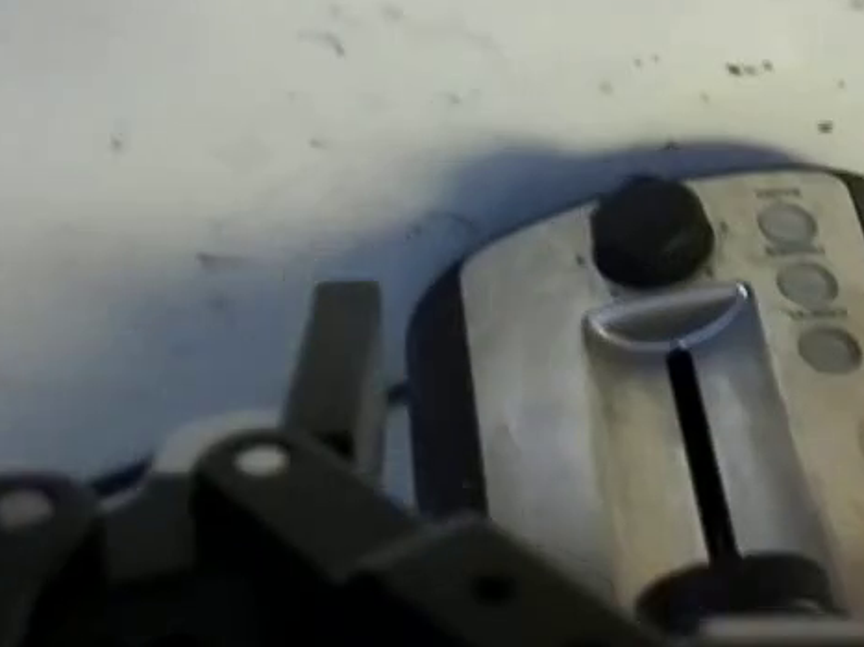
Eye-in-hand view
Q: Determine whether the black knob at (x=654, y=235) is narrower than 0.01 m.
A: nope
